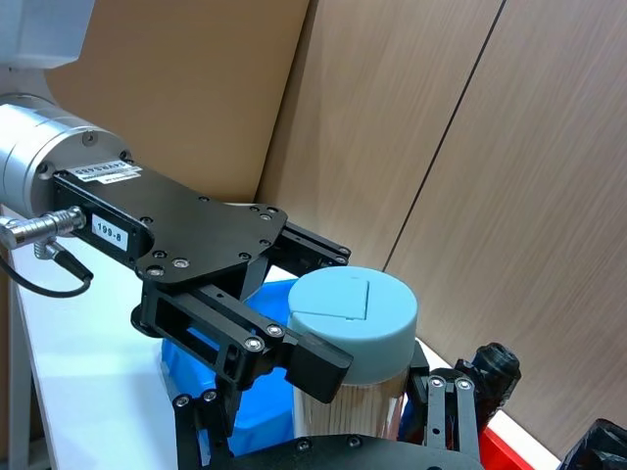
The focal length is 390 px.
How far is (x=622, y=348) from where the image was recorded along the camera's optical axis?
43.5 centimetres

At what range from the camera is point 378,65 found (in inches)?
26.05

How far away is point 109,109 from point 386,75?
1.561ft

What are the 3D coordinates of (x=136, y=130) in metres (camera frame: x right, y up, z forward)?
(-0.319, 0.192, 0.701)

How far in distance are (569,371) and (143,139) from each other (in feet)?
2.50

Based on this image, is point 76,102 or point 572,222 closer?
point 572,222

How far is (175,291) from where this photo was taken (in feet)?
0.42

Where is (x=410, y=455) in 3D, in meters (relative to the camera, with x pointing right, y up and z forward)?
(0.029, -0.065, 0.113)

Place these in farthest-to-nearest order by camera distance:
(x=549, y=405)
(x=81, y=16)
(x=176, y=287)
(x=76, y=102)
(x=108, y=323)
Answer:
(x=76, y=102), (x=549, y=405), (x=108, y=323), (x=81, y=16), (x=176, y=287)

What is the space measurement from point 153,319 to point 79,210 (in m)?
0.07

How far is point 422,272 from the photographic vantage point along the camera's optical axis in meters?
0.62

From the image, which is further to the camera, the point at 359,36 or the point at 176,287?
the point at 359,36

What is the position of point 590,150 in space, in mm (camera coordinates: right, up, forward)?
(328, 101, 450)

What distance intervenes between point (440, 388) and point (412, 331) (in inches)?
1.02

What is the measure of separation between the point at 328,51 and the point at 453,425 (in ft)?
2.44

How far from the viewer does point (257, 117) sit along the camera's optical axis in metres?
0.83

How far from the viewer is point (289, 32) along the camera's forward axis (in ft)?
2.54

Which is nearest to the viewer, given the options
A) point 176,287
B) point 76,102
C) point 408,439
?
point 176,287

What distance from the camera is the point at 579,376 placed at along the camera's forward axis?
467mm

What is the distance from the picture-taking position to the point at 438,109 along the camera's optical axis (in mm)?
587

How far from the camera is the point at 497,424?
1.665 ft

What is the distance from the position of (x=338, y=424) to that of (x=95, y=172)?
0.15 meters

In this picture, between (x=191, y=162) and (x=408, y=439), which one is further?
(x=191, y=162)
